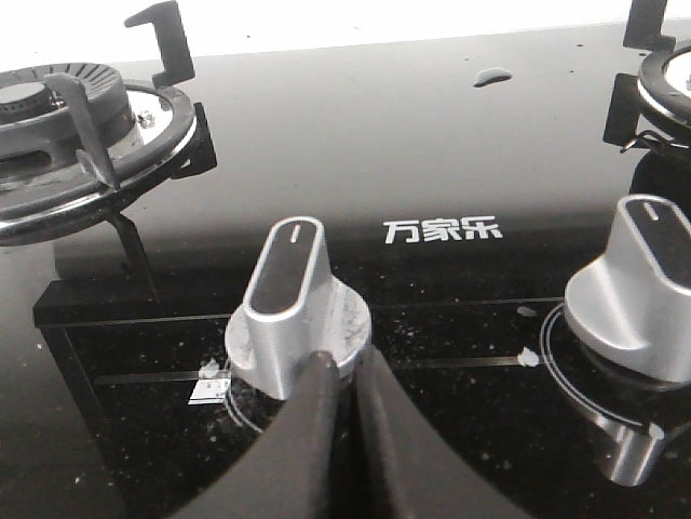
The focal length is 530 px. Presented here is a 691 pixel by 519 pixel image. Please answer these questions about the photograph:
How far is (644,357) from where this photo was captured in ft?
0.47

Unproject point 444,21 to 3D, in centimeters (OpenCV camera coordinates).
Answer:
(9.9, -21.8, 54.0)

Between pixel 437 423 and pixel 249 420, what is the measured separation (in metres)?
0.05

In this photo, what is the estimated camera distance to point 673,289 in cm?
12.9

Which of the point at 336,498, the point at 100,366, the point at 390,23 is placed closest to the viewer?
the point at 336,498

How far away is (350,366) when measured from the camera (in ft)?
0.47

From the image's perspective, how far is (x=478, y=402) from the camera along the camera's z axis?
0.499 feet

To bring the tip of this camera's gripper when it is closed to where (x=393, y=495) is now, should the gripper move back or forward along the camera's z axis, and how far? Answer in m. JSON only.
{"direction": "back", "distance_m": 0.051}

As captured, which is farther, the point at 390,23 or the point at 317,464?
the point at 390,23

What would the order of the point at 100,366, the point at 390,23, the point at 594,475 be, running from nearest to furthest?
the point at 594,475, the point at 100,366, the point at 390,23

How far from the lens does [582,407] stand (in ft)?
0.48

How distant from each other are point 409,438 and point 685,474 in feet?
0.30

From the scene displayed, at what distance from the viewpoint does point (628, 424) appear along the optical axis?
141 millimetres

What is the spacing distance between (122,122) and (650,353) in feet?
0.94

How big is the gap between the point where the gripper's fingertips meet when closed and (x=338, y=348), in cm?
3.1

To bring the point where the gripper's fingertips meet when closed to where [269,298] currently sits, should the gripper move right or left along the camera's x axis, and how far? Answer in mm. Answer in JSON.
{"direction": "left", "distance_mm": 19}

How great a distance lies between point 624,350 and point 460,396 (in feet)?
0.15

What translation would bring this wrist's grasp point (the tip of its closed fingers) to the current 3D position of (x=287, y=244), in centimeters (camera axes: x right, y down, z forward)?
(-1.7, -3.1, 3.8)

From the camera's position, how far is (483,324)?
0.18 metres

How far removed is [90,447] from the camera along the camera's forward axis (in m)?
0.15

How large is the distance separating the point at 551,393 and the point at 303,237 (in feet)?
0.27

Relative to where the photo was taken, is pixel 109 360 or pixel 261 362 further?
pixel 109 360

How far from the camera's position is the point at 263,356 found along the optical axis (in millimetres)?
138

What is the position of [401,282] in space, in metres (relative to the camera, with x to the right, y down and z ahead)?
(0.021, 0.017, 0.200)

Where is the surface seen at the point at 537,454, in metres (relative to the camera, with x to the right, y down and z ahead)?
(0.049, 0.055, 0.137)

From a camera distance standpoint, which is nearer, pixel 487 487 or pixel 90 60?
pixel 487 487

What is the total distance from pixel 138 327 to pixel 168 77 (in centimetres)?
23.3
